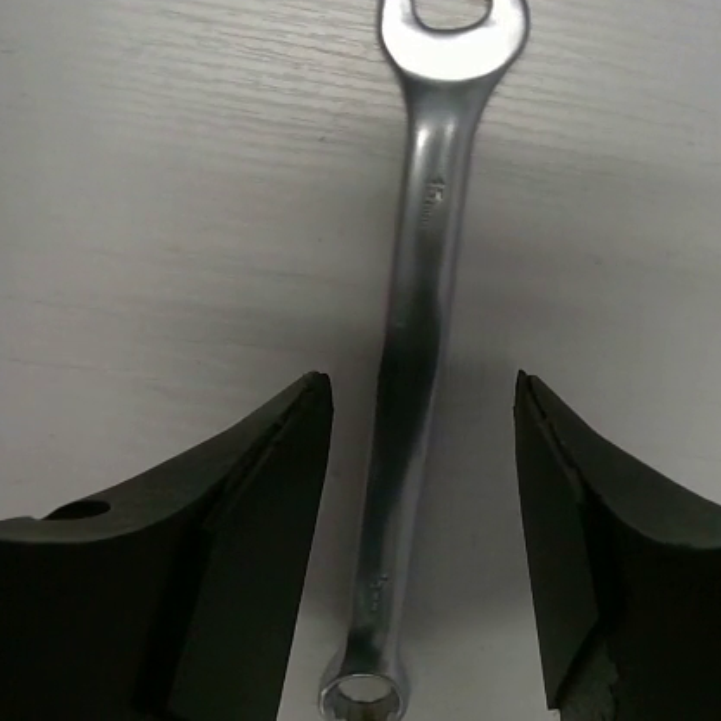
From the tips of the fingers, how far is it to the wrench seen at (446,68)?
The gap is 6.9 centimetres.
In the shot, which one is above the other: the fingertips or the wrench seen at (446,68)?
In the shot, the wrench seen at (446,68) is above the fingertips.
